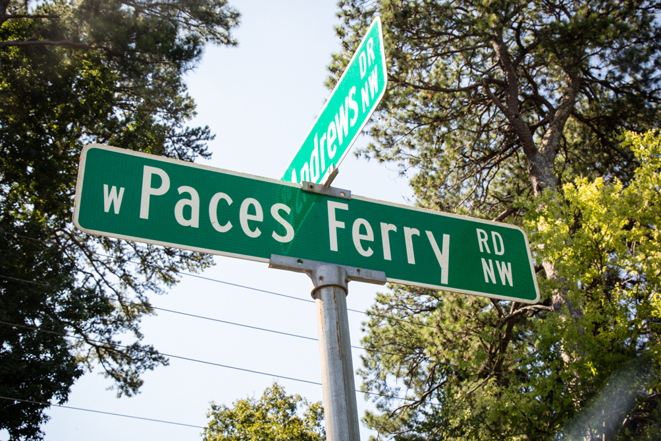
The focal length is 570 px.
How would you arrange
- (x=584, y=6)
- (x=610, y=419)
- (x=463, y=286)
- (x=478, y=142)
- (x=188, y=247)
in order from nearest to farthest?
1. (x=188, y=247)
2. (x=463, y=286)
3. (x=610, y=419)
4. (x=584, y=6)
5. (x=478, y=142)

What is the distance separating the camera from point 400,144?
1417 centimetres

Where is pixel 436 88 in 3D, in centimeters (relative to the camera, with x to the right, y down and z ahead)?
(249, -309, 1327)

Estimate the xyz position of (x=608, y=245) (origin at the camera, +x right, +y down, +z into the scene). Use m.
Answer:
(3.84, 0.35, 7.78)

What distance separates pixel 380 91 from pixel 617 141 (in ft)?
45.7

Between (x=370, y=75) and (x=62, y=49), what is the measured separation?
17.3 m

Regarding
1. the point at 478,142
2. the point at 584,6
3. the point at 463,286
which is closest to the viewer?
the point at 463,286

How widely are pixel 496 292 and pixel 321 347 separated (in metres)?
1.00

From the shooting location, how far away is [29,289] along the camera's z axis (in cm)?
1391

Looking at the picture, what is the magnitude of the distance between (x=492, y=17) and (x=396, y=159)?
4.10 m

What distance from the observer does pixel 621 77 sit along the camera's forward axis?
13.6m

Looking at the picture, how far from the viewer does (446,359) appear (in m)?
12.7

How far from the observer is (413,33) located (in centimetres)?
1281

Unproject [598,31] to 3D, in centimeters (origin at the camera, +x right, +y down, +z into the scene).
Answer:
(553, -389, 1169)

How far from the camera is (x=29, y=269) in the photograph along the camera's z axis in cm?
1504

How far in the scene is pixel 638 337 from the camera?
7.59 metres

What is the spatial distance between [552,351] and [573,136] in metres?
9.22

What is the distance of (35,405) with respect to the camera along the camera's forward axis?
12990 millimetres

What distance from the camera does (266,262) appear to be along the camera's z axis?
2124mm

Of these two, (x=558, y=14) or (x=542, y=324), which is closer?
(x=542, y=324)

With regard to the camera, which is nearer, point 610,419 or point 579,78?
point 610,419

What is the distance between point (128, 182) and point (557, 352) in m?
7.22
